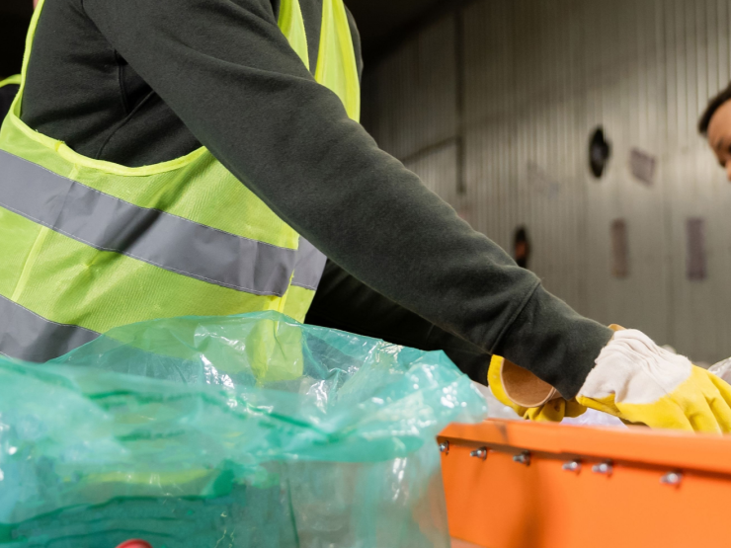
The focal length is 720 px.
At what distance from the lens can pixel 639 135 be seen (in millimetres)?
4518

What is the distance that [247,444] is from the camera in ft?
1.77

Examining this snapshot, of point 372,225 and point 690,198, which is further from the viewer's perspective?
point 690,198

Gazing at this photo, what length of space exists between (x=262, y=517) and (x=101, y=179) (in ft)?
1.47

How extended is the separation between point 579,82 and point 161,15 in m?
4.74

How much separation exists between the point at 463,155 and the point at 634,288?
2.38 m

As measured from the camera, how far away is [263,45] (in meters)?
0.74

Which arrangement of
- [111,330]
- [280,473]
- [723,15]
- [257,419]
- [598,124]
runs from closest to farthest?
[257,419]
[280,473]
[111,330]
[723,15]
[598,124]

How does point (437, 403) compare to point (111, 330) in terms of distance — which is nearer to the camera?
point (437, 403)

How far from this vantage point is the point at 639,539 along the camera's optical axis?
57 cm

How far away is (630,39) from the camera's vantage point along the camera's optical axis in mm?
4594

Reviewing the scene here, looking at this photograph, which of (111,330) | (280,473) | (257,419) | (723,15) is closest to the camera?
(257,419)

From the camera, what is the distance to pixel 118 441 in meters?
0.52

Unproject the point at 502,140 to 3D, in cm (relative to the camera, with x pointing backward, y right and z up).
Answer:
(-589, 112, 110)

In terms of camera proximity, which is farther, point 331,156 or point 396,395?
point 331,156

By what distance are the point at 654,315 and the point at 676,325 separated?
185 millimetres

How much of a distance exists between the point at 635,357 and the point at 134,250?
0.57 metres

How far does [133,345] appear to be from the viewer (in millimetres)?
756

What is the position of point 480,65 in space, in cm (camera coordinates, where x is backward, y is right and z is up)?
(-611, 98, 177)

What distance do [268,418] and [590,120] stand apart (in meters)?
4.80

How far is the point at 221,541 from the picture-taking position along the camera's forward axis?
0.61 metres

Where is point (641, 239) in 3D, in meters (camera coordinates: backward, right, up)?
(-4.51, 1.76, 0.22)

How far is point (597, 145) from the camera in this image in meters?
4.88
